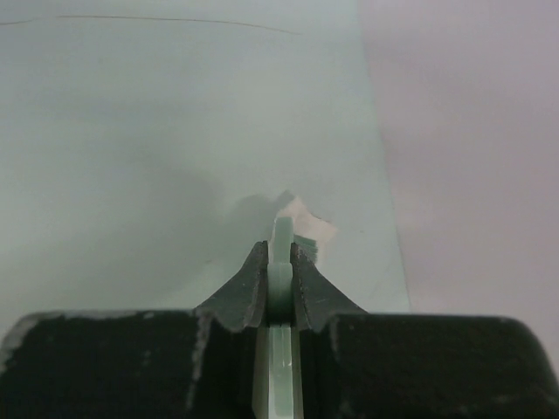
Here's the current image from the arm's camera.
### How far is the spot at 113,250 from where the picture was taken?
7.3 inches

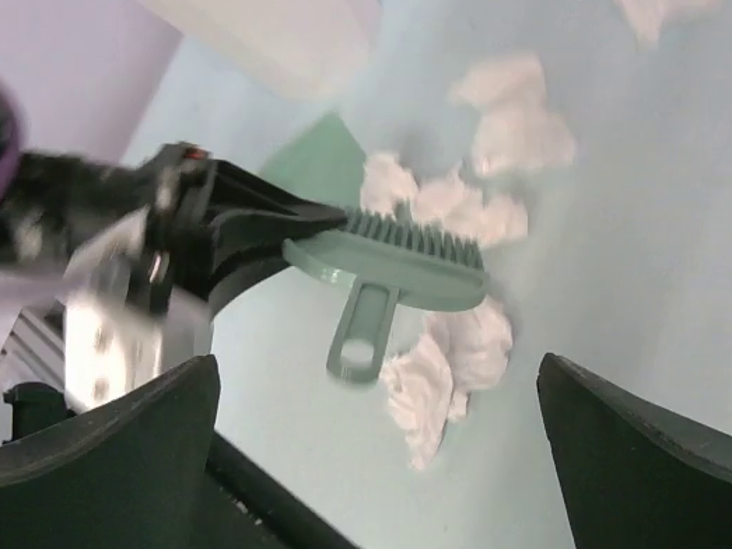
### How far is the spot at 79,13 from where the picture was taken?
29.7 inches

